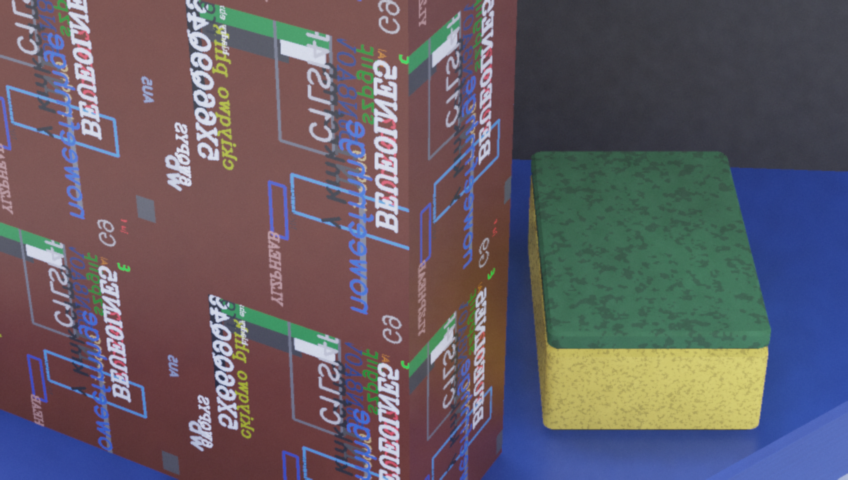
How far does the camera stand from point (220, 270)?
463 mm

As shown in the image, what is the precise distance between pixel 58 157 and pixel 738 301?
0.188 metres

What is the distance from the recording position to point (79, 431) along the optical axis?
0.524m

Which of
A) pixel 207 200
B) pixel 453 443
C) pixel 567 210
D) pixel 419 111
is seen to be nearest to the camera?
pixel 419 111

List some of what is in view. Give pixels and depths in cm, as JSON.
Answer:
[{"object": "sponge", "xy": [644, 293], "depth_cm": 52.5}]

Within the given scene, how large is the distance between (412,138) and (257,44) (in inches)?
1.60

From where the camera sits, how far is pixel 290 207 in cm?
44.0

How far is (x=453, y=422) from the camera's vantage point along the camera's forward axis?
483 mm

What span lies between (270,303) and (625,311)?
109 mm

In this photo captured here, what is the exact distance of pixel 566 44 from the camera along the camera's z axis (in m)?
0.621

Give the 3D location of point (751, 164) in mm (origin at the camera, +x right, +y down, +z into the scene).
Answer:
(111, -26, 643)

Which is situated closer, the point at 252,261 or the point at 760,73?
the point at 252,261

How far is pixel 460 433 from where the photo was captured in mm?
490

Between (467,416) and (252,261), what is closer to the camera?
(252,261)

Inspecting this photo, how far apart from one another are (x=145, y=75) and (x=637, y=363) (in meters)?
0.161

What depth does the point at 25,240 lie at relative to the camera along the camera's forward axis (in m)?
0.493

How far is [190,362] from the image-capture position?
486 millimetres

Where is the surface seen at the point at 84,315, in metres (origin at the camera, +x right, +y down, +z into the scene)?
(-0.089, 0.020, 0.497)
